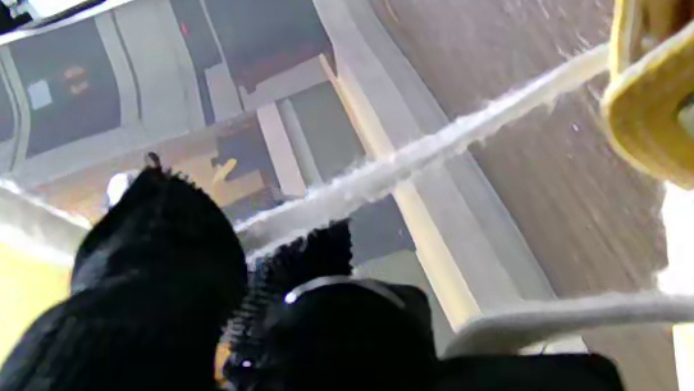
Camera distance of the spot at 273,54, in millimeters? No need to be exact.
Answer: 856 mm
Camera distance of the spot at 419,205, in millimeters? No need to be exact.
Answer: 642 mm
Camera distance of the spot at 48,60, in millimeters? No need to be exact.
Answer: 963 mm
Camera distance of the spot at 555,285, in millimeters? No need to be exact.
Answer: 539 mm
